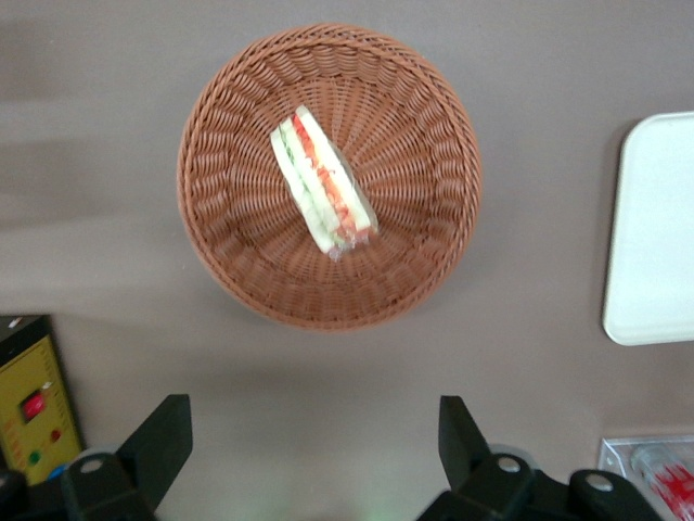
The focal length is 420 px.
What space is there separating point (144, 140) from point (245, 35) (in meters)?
0.151

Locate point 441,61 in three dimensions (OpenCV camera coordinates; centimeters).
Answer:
(9.2, -20.6, 42.0)

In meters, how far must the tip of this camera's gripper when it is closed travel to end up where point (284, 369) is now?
0.379

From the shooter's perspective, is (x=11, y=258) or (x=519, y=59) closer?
(x=519, y=59)

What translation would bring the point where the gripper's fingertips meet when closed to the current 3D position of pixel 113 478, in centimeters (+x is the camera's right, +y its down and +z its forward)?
(-4.4, -0.2, -6.4)

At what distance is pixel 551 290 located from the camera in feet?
1.637

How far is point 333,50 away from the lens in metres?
0.376

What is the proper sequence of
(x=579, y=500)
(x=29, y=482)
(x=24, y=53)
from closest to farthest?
(x=579, y=500), (x=24, y=53), (x=29, y=482)

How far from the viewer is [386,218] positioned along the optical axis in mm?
457

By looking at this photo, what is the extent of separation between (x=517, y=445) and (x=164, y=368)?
477mm

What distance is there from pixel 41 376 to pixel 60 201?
0.663 feet

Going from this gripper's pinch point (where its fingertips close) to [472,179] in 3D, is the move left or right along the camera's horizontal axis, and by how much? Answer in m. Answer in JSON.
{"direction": "right", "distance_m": 0.128}

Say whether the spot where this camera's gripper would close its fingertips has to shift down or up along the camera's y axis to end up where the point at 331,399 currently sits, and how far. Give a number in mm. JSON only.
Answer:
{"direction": "down", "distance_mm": 120}

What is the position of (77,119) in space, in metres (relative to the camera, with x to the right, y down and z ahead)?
(-0.282, -0.151, 0.433)

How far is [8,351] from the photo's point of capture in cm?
43.8

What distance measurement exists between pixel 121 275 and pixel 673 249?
2.101 ft

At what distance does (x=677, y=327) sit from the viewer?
0.514 m

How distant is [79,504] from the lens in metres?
0.089

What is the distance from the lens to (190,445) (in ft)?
0.493

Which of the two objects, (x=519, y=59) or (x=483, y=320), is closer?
(x=519, y=59)

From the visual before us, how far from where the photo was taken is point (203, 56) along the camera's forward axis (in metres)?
0.417

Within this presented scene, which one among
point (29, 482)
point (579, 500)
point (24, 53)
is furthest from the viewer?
point (29, 482)

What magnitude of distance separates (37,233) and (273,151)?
29.7cm

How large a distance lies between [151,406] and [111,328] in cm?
11.7

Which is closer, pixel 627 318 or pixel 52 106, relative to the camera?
pixel 52 106

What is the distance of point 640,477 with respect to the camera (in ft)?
1.854

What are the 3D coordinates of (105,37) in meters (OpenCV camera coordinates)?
(-0.240, -0.224, 0.410)
